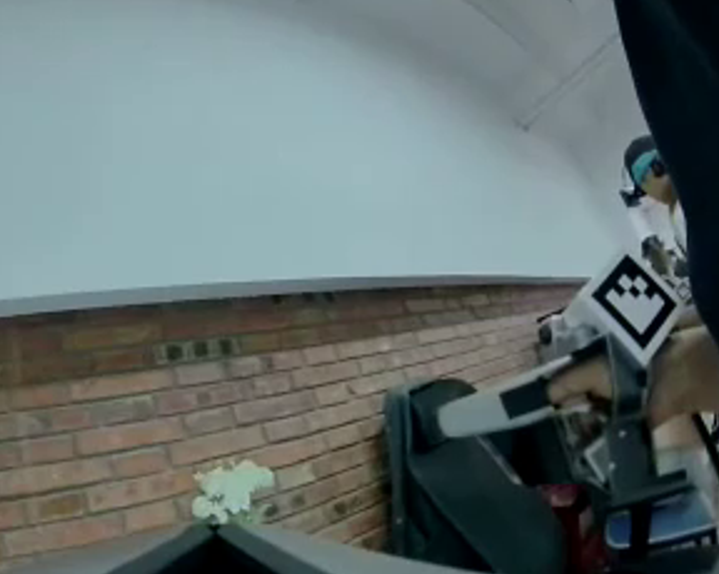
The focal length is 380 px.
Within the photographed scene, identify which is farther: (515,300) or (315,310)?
(515,300)

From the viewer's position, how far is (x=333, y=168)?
47.73 inches

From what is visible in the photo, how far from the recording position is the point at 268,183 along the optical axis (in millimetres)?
992

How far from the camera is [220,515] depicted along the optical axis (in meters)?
0.58

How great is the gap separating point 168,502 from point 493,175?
6.952 feet

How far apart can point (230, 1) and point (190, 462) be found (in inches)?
70.62

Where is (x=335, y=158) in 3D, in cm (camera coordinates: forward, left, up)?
(124.5, 6.1, 41.7)

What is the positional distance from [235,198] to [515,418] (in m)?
0.81

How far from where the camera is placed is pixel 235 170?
0.94 metres

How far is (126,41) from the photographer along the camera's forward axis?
923mm

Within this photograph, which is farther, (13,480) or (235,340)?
(235,340)

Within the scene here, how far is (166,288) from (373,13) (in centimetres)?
223.9

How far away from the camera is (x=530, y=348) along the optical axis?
1.91 m

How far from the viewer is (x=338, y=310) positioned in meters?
1.16

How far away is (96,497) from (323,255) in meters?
0.79

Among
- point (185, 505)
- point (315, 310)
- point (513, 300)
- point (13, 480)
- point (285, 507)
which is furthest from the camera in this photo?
point (513, 300)

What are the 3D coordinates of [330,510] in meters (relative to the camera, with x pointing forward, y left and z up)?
(0.871, 0.038, -0.554)

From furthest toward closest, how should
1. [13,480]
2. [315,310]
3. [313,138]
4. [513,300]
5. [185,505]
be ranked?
[513,300]
[313,138]
[315,310]
[185,505]
[13,480]

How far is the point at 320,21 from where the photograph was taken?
1.80 m

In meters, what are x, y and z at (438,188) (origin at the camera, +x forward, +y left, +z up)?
(1.615, -0.325, 0.394)

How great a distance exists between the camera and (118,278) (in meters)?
0.62

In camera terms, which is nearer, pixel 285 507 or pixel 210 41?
pixel 285 507

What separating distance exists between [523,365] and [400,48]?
6.194 feet
